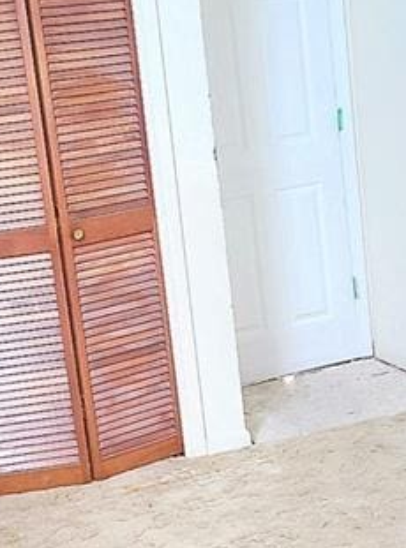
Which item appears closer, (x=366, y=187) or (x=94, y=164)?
(x=94, y=164)

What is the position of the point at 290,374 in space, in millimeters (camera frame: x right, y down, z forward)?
(360, 420, 4373)

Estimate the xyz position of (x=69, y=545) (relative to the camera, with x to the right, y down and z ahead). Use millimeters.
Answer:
(-389, 795, 2994)

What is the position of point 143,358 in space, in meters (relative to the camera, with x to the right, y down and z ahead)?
(-0.20, 0.29, 3.48)

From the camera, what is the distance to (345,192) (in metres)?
4.42

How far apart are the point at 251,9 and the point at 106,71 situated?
3.39 ft

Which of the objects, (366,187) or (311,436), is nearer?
(311,436)

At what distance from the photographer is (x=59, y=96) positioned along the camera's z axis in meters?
3.24

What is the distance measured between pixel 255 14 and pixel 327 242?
38.6 inches

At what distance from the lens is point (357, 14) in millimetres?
4219

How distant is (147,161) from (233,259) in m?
0.94

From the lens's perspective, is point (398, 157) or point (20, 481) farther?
point (398, 157)

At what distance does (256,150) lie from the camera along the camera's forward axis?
4.21m

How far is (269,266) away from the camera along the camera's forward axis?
14.1 ft

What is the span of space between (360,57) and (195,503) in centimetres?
199

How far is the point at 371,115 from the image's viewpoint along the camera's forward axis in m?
4.25

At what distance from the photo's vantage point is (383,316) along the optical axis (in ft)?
14.6

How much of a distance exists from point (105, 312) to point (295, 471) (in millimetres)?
805

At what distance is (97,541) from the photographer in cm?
301

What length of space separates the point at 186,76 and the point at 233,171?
0.86 metres

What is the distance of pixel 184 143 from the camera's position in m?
3.40
